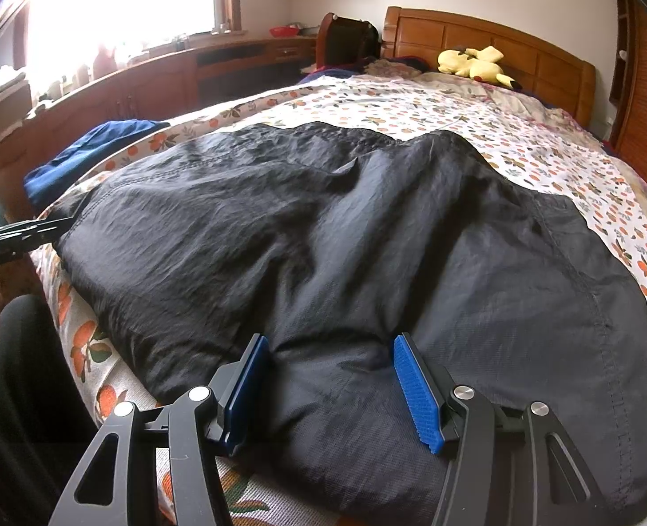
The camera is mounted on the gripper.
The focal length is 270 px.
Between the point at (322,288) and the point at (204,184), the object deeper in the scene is the point at (204,184).
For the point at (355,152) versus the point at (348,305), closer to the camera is the point at (348,305).
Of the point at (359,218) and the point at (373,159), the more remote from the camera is the point at (373,159).
